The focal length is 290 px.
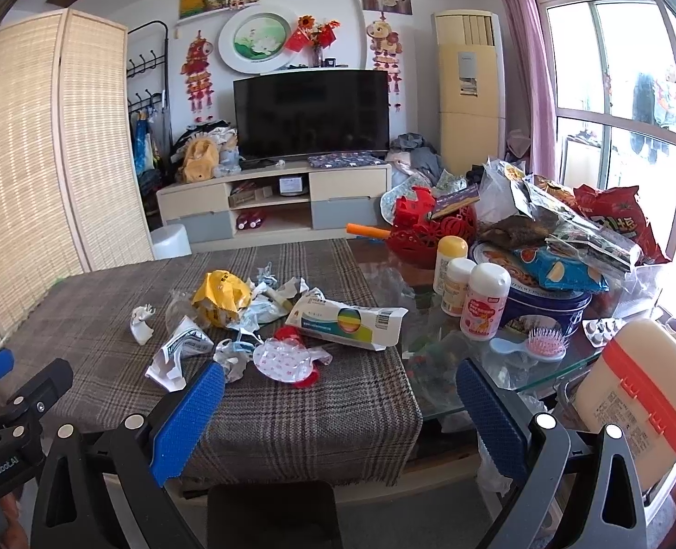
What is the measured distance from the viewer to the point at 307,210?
1.92 m

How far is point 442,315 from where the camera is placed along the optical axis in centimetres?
43.3

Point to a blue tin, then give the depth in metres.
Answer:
(547, 307), 0.328 metres

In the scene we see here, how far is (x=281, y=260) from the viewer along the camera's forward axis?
2.062 ft

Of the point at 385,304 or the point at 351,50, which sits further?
the point at 351,50

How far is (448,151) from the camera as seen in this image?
1.71 metres

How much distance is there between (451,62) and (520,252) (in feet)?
5.67

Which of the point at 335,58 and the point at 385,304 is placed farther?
the point at 335,58

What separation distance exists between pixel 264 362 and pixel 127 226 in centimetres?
120.1

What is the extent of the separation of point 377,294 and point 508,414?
1.425 feet

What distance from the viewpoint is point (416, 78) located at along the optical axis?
174.7 cm

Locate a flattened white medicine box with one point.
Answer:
(348, 324)

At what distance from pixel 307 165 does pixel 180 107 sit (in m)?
1.21

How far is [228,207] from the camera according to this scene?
5.262 ft

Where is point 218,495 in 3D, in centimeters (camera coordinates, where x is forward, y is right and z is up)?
(29.9, -17.7, -32.5)

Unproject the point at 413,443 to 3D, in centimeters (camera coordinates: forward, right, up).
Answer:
(28.0, 8.8, -19.5)

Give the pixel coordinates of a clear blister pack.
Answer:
(288,360)

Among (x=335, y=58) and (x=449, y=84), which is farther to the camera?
(x=335, y=58)

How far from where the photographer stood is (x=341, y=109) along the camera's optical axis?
173.2cm

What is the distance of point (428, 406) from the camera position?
0.943 ft
